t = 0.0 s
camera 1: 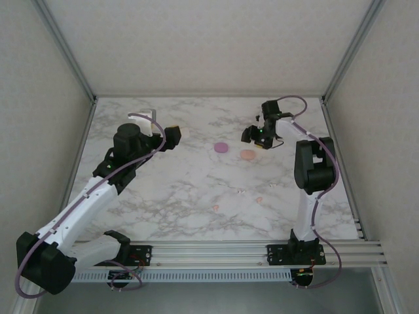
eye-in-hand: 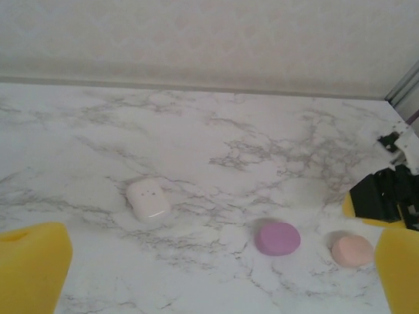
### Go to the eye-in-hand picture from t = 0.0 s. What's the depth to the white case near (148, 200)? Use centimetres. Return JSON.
{"answer_cm": 38.4}

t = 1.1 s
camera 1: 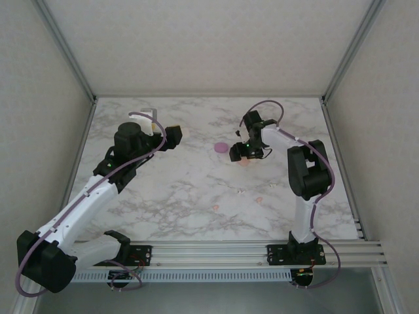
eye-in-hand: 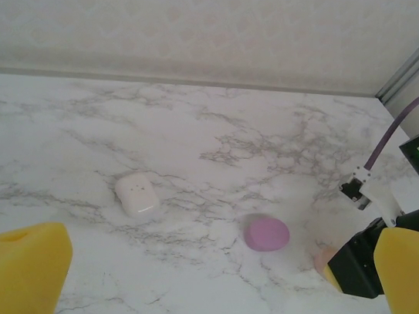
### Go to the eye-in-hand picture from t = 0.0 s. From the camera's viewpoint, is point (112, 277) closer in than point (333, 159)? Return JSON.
{"answer": true}

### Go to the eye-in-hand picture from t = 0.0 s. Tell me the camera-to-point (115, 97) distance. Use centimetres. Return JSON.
{"answer_cm": 51.1}

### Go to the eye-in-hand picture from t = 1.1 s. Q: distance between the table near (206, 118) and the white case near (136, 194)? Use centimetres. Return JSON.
{"answer_cm": 21.0}

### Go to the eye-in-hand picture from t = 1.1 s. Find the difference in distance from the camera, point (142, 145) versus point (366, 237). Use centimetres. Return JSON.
{"answer_cm": 13.4}

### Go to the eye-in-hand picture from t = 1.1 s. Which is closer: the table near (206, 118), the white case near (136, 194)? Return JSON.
{"answer": "white case"}

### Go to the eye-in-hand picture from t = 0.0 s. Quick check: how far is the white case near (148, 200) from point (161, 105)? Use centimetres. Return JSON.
{"answer_cm": 20.7}

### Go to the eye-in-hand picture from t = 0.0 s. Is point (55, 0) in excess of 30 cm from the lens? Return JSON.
{"answer": true}

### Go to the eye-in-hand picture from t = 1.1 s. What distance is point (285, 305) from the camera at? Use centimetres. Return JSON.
{"answer_cm": 37.4}

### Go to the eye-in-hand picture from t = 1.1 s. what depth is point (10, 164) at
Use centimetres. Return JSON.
{"answer_cm": 37.7}

